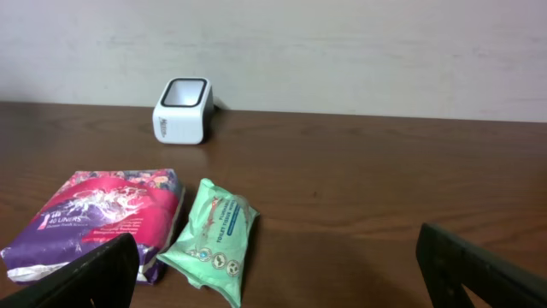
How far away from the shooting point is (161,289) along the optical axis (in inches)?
10.08

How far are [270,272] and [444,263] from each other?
8.37 inches

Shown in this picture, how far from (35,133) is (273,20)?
500 millimetres

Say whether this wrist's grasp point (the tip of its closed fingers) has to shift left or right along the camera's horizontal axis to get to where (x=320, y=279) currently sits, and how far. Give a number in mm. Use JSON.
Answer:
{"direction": "right", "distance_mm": 48}

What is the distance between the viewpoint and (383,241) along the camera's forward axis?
29.8cm

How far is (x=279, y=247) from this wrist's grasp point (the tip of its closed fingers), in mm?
210

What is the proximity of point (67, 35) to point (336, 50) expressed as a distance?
0.550m

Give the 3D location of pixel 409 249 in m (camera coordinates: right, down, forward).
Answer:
(0.146, 0.101, 0.289)

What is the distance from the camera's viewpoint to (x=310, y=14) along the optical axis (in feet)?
1.621

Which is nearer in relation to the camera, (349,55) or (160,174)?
(160,174)

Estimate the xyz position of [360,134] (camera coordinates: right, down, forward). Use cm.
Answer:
(16.3, -3.3, 50.5)

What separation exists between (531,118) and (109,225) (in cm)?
72.9

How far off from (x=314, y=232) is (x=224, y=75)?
1.278 ft

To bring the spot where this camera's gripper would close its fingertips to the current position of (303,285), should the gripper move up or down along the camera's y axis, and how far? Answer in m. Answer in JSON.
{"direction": "down", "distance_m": 0.089}

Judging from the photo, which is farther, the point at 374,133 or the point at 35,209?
the point at 374,133

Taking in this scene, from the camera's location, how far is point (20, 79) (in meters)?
0.639

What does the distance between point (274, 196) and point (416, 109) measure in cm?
37.7

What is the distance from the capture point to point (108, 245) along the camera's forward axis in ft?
0.271

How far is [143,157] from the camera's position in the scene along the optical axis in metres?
0.449

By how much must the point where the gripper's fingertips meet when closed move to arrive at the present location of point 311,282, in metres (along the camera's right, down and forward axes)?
(0.038, 0.087, 0.164)

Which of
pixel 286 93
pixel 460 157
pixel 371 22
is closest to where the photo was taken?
pixel 460 157

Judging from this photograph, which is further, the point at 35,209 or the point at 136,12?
the point at 136,12

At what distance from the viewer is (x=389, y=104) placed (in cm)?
56.0

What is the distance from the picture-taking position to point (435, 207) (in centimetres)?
34.0

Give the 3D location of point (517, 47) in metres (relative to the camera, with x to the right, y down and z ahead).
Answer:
(0.429, -0.183, 0.479)

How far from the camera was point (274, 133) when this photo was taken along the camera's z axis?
514mm

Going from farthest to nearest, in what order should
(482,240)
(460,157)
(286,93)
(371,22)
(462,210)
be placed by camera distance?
(286,93) → (371,22) → (460,157) → (462,210) → (482,240)
